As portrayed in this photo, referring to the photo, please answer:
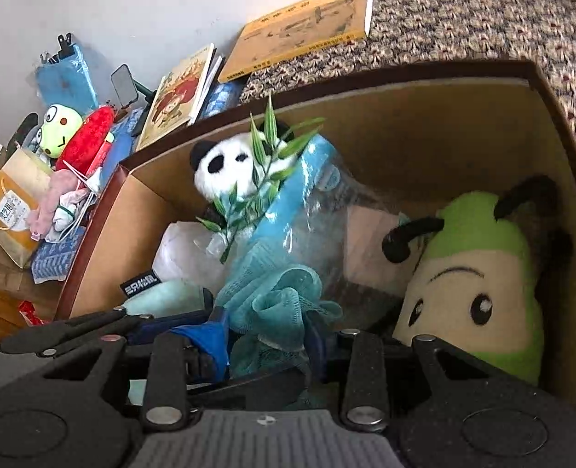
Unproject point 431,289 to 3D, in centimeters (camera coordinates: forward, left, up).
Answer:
(14.4, -6.5, -2.5)

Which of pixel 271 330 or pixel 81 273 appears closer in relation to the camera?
pixel 271 330

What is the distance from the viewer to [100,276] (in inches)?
10.24

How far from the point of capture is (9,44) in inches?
25.04

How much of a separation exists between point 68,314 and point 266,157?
0.657ft

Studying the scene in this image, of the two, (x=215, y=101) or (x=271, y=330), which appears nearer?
(x=271, y=330)

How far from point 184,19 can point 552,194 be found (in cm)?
70.6

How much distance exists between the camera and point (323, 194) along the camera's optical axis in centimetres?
20.7

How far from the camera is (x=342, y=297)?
19.5 centimetres

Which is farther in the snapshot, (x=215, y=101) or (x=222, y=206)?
(x=215, y=101)

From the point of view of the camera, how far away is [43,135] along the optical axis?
646 millimetres

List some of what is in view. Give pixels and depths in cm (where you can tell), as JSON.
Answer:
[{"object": "panda plush", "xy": [222, 167], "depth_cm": 21.4}, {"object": "teal mesh puff", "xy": [282, 296]}, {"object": "cardboard box", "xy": [429, 117], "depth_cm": 17.5}]

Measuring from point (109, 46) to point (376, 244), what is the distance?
2.643ft

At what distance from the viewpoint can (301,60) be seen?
0.430 m

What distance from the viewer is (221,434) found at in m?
0.051

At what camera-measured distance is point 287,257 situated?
19.7cm

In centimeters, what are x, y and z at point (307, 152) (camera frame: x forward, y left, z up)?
(20.9, -1.2, 5.0)

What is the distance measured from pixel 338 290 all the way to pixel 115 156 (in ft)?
1.933
